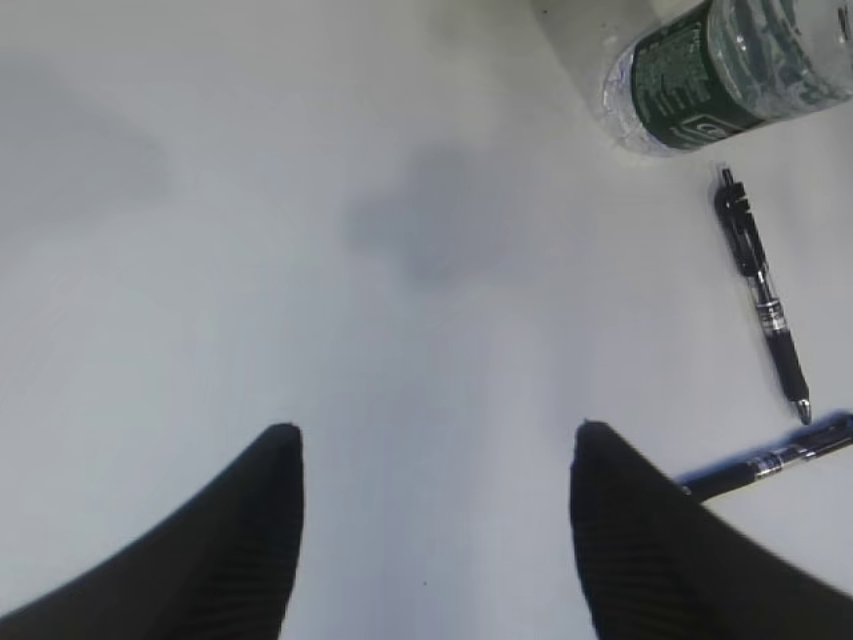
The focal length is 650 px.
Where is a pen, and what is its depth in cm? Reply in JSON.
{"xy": [729, 203], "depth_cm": 34.8}
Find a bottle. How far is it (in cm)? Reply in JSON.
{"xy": [736, 67], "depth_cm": 25.0}
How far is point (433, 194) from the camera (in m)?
0.306
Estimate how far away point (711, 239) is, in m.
0.352
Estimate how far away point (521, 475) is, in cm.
31.9
